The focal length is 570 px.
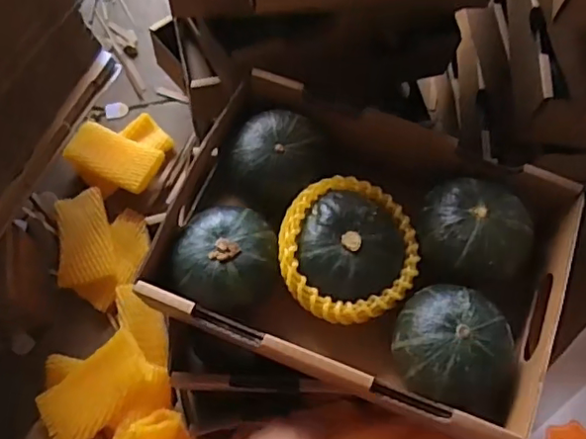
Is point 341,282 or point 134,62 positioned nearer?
point 341,282

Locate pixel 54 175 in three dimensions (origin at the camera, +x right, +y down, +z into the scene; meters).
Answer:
(-0.307, -0.057, 0.725)

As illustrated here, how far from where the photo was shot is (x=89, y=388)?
22.08 inches

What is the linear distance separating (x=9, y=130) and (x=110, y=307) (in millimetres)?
233

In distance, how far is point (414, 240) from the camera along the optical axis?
1.550 ft

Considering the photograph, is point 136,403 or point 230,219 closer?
point 230,219

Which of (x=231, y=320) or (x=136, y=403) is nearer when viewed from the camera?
(x=231, y=320)

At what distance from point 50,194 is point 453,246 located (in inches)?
20.36

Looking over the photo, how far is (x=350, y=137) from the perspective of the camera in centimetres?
48.7

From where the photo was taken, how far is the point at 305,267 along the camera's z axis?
44.5cm

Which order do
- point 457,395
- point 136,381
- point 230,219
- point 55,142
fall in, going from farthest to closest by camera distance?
1. point 55,142
2. point 136,381
3. point 230,219
4. point 457,395

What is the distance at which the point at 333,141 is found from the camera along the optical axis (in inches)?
19.15

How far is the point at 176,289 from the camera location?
44.2 centimetres

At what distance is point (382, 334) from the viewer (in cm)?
47.4

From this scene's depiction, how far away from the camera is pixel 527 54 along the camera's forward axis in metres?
0.547

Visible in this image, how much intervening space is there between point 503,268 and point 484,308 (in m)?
0.043

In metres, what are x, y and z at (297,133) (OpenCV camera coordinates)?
(0.004, -0.072, 0.483)

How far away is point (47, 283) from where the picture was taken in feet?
2.223

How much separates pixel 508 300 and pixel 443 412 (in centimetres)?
11.8

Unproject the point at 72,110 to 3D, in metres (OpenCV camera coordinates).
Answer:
(-0.241, -0.120, 0.617)

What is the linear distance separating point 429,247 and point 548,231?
10.4 centimetres

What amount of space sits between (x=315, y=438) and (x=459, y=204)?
0.218 meters

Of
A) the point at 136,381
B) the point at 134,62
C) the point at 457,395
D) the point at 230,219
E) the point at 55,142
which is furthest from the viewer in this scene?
the point at 134,62
